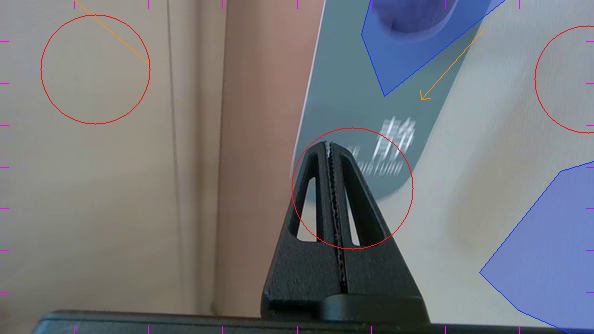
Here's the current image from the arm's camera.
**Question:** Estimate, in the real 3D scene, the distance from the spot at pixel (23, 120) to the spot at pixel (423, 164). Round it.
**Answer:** 0.40 meters.

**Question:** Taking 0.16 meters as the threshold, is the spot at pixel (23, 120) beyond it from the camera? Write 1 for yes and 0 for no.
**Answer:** 1

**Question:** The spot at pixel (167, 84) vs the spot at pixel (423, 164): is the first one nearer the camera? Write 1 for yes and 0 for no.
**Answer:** 0

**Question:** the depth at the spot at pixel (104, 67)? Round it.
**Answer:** 0.32 meters.

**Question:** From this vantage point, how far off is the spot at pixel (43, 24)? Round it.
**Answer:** 0.28 meters.

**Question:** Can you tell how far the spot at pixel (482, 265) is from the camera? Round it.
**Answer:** 0.20 meters.

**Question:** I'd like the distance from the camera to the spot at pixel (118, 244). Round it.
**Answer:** 0.49 meters.

